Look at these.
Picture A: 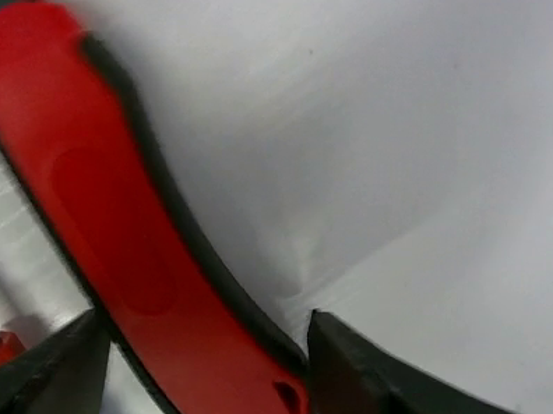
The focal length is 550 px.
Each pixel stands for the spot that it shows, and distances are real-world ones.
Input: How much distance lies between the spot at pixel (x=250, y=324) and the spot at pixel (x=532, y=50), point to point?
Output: Around 9.6 cm.
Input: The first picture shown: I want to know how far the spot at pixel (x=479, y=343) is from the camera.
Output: Depth: 18.1 cm.
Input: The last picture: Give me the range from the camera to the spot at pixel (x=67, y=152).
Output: 10.6 cm from the camera.
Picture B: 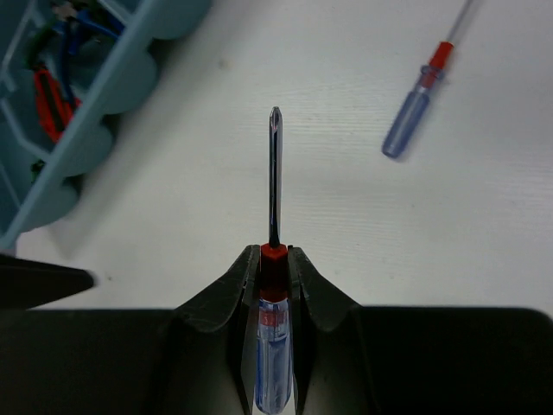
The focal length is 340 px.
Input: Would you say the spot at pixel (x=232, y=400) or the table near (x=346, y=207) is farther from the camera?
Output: The table near (x=346, y=207) is further away.
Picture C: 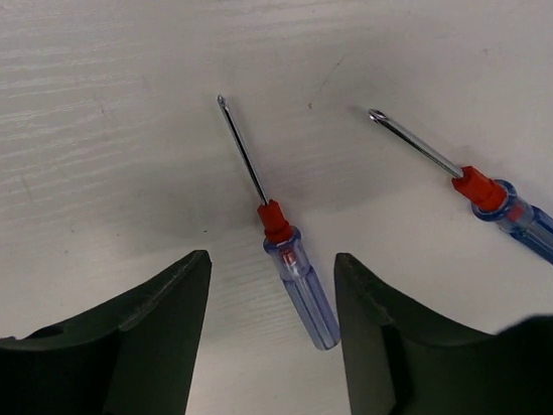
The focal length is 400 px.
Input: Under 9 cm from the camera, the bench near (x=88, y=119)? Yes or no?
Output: no
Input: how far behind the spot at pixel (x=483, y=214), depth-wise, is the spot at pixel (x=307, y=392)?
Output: by 3.6 cm
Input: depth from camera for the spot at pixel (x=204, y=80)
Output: About 13.1 cm from the camera.
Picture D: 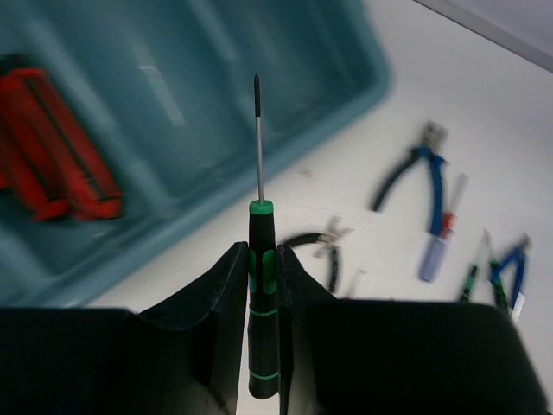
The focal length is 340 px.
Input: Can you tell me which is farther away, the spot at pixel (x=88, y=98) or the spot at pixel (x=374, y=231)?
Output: The spot at pixel (x=374, y=231) is the farther one.
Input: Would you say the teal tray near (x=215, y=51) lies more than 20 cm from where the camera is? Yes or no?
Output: yes
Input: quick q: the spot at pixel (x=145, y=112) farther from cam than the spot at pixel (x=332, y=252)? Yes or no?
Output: no
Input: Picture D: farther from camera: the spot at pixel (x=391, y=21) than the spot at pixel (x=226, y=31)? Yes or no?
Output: yes
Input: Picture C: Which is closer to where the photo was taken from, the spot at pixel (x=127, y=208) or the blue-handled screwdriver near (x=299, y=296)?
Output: The closer one is the spot at pixel (x=127, y=208).
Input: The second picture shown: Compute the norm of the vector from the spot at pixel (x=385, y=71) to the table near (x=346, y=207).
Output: 13.2 cm or so.
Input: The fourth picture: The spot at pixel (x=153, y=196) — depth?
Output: 30.1 cm or so.
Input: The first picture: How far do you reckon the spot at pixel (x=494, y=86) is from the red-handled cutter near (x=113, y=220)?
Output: That's roughly 9.8 cm.
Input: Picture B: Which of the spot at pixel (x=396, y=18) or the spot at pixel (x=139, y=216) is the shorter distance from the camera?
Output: Pretty sure it's the spot at pixel (x=396, y=18).
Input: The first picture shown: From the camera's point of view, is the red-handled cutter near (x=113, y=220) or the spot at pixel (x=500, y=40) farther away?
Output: The spot at pixel (x=500, y=40) is the farther one.
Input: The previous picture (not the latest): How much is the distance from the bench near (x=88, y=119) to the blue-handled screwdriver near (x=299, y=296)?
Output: 10.5 cm
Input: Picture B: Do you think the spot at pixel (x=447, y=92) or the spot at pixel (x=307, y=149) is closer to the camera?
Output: The spot at pixel (x=447, y=92) sits closer.
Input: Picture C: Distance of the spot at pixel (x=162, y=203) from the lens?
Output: About 14.5 cm from the camera.
